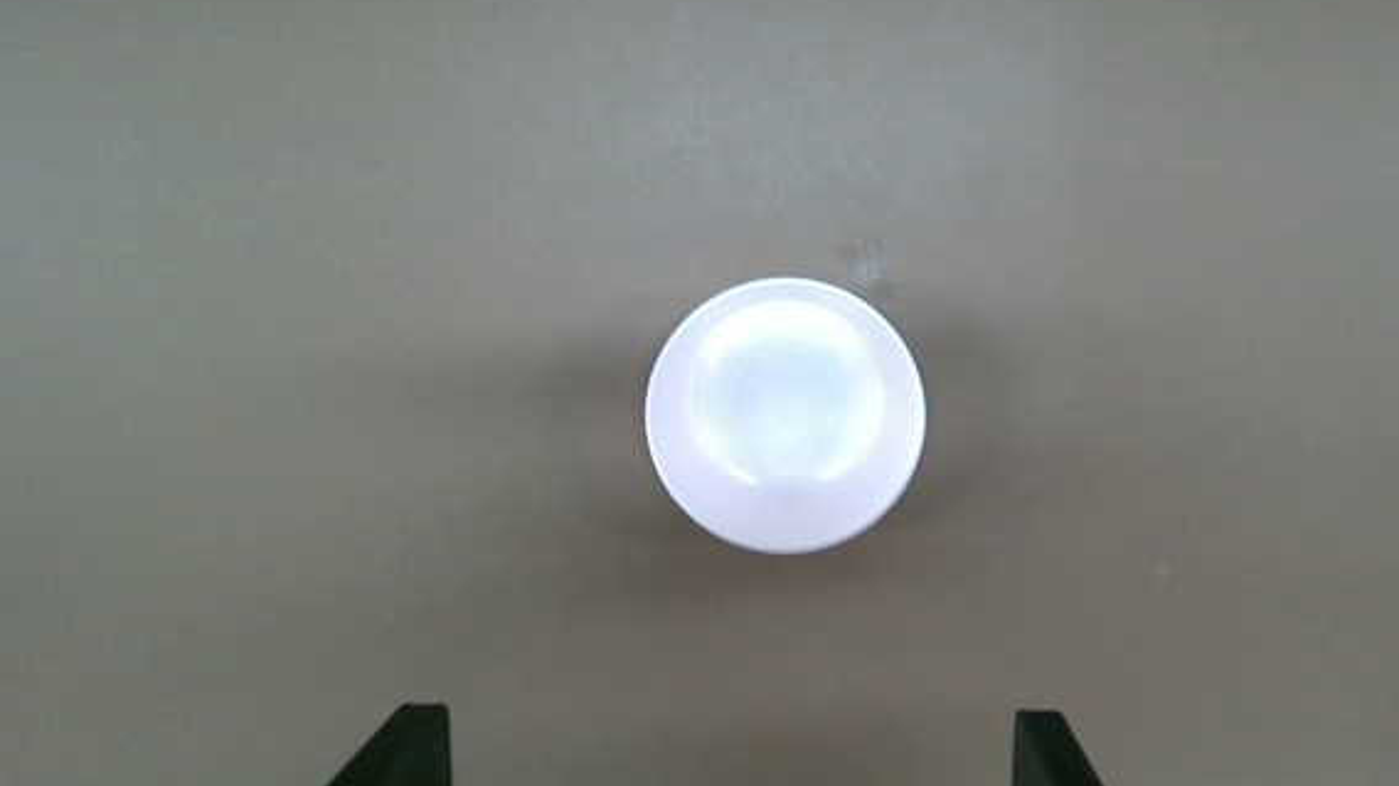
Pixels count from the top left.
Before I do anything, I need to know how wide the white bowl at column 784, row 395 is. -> 0.128 m
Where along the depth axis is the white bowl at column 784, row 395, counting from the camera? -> 0.456 m
